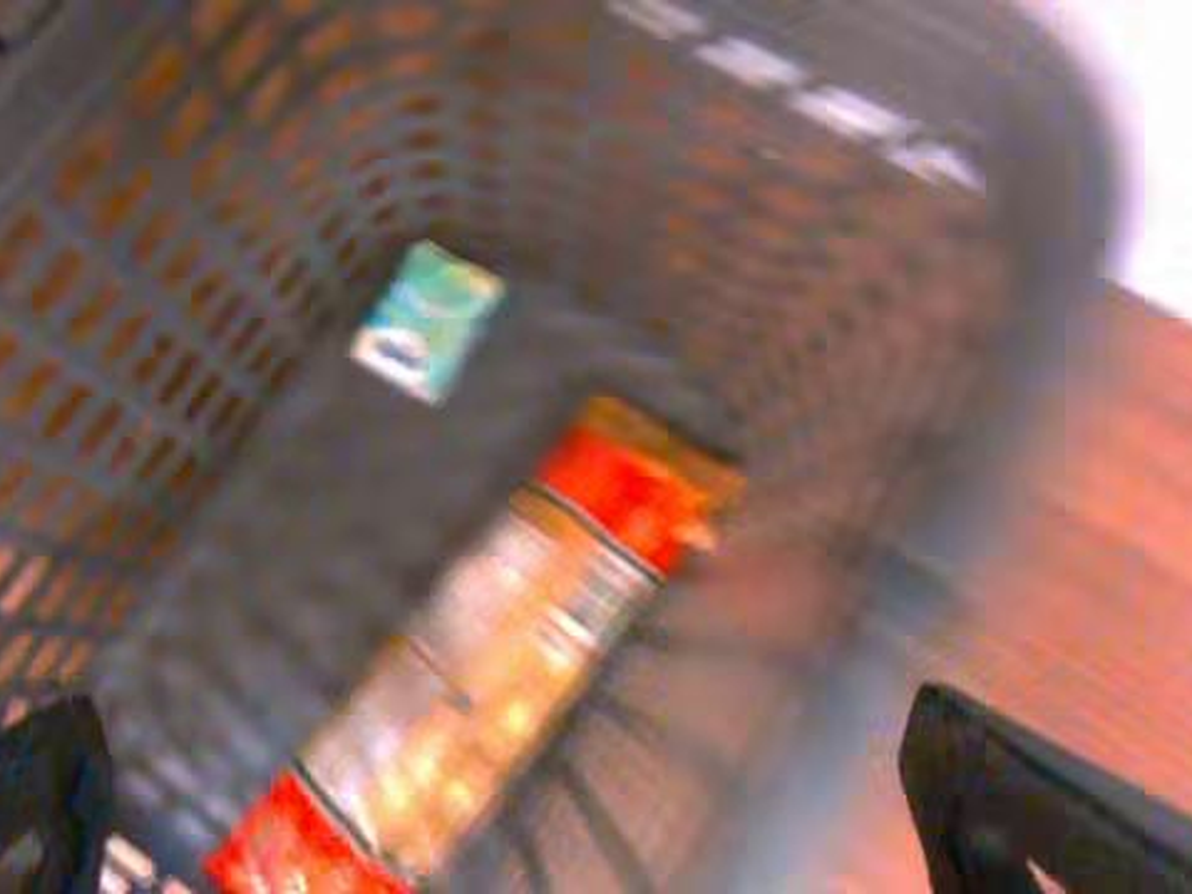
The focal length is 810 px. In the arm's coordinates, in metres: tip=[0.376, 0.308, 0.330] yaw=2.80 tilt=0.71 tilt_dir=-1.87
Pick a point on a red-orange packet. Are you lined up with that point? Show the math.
Red-orange packet: at (510, 649)
Spot straight below the gripper: (531, 676)
Gap right in the picture ≈ -0.010 m
Gap up in the picture ≈ 0.012 m
Picture right, in the arm's axes = (cos(yaw), sin(yaw)) = (cos(2.80), sin(2.80)) = (-0.942, 0.335)
Picture up, in the arm's axes = (-sin(yaw), cos(yaw)) = (-0.335, -0.942)
Move = gap right × picture right + gap up × picture up = -0.010 × (-0.942, 0.335) + 0.012 × (-0.335, -0.942) = (0.005, -0.015) m
Target = tip + move = (0.376, 0.308) + (0.005, -0.015) = (0.381, 0.293) m
Distance to move = √(0.005² + (-0.015)²) = 0.016 m
Lined up (within 0.02 m)? 0.016 < 0.02, so yes
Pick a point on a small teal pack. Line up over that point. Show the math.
Small teal pack: at (430, 324)
Spot straight below the gripper: (531, 676)
Gap right in the picture ≈ -0.053 m
Gap up in the picture ≈ 0.177 m
Picture right, in the arm's axes = (cos(yaw), sin(yaw)) = (cos(2.80), sin(2.80)) = (-0.942, 0.335)
Picture up, in the arm's axes = (-sin(yaw), cos(yaw)) = (-0.335, -0.942)
Move = gap right × picture right + gap up × picture up = -0.053 × (-0.942, 0.335) + 0.177 × (-0.335, -0.942) = (-0.009, -0.184) m
Target = tip + move = (0.376, 0.308) + (-0.009, -0.184) = (0.367, 0.124) m
Distance to move = √((-0.009)² + (-0.184)²) = 0.184 m
Lined up already (within 0.02 m)? 0.184 ≥ 0.02, so no
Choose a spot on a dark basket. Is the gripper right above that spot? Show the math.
Dark basket: at (13, 448)
Spot straight below the gripper: (531, 676)
Gap right in the picture ≈ -0.189 m
Gap up in the picture ≈ 0.080 m
Picture right, in the arm's axes = (cos(yaw), sin(yaw)) = (cos(2.80), sin(2.80)) = (-0.942, 0.335)
Picture up, in the arm's axes = (-sin(yaw), cos(yaw)) = (-0.335, -0.942)
Move = gap right × picture right + gap up × picture up = -0.189 × (-0.942, 0.335) + 0.080 × (-0.335, -0.942) = (0.151, -0.139) m
Target = tip + move = (0.376, 0.308) + (0.151, -0.139) = (0.527, 0.169) m
Distance to move = √(0.151² + (-0.139)²) = 0.205 m
Lined up (within 0.02 m)? 0.205 ≥ 0.02, so no
